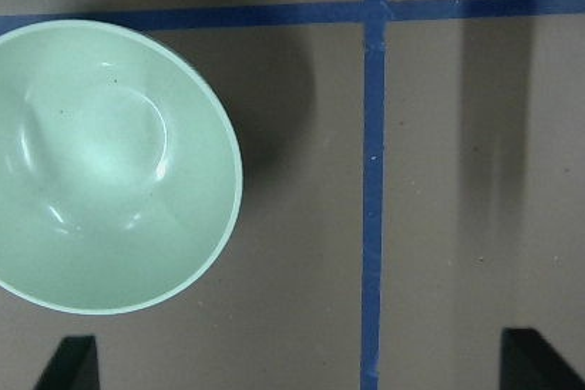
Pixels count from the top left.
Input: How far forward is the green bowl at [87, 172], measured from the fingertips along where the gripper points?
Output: 0.170 metres
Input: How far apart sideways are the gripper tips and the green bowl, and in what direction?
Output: 0.093 metres left
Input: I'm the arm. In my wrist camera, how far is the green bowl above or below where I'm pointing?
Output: 0.009 metres up
